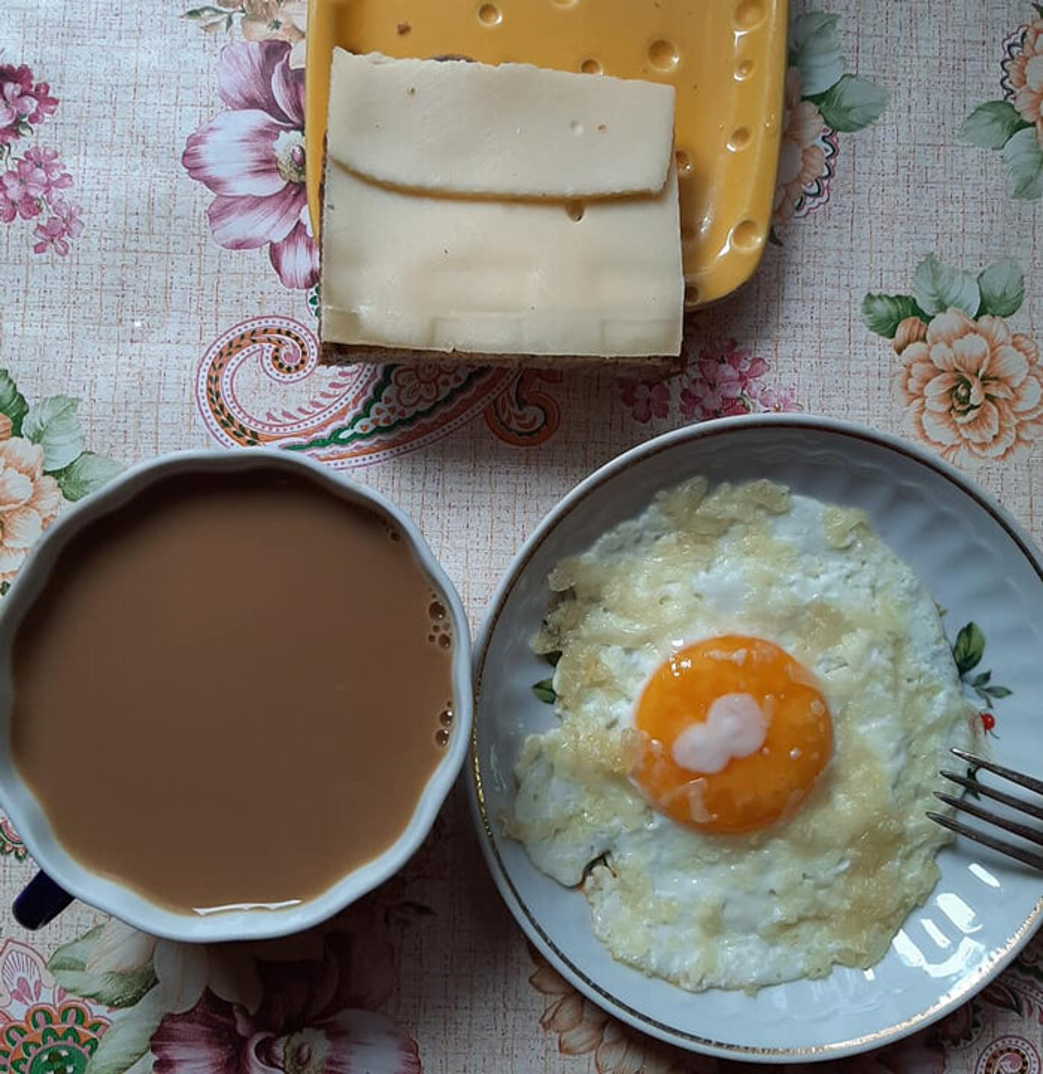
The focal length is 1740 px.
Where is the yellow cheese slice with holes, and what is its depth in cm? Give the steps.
Location: (502, 228)
Edges: (326, 187), (678, 249)
Size in the image = sqrt((678 - 326)**2 + (249 - 187)**2) = 357 px
True size ~ 8.4 cm
Distance = focal length * true size / size in the image = 1740 * 8.4 / 357 = 40.9 cm
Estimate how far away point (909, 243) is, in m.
0.44
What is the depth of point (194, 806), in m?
0.38
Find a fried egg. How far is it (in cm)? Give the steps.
Location: (742, 739)
Edges: (733, 985), (751, 484)
Size in the image = sqrt((751 - 733)**2 + (985 - 484)**2) = 501 px
True size ~ 11.9 cm
Distance = focal length * true size / size in the image = 1740 * 11.9 / 501 = 41.3 cm
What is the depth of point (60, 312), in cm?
43.0
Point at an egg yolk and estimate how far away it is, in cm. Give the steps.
Location: (731, 734)
Edges: (666, 813), (794, 660)
Size in the image = sqrt((794 - 666)**2 + (813 - 660)**2) = 199 px
True size ~ 4.6 cm
Distance = focal length * true size / size in the image = 1740 * 4.6 / 199 = 40.2 cm
